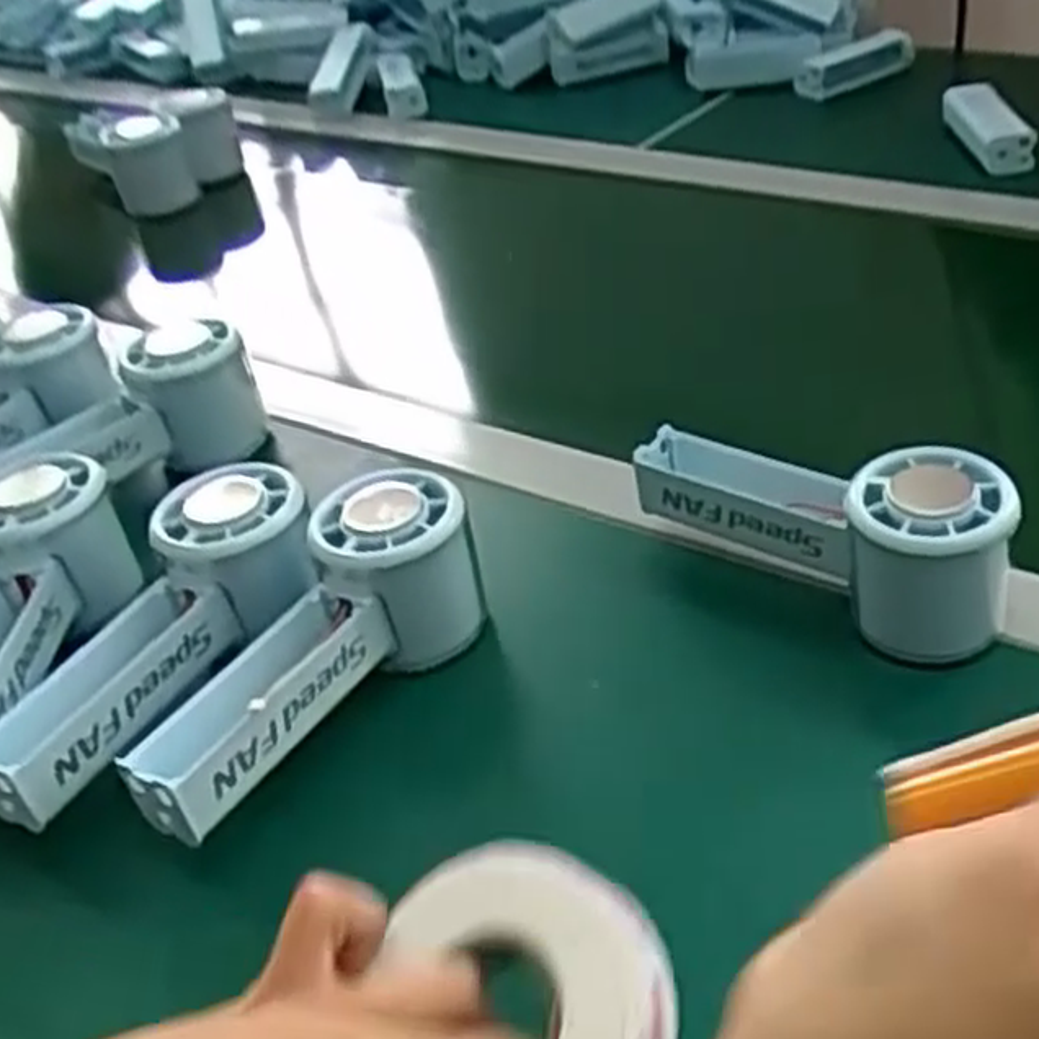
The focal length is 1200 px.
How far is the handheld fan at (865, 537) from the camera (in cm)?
46.2
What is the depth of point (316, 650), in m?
0.404
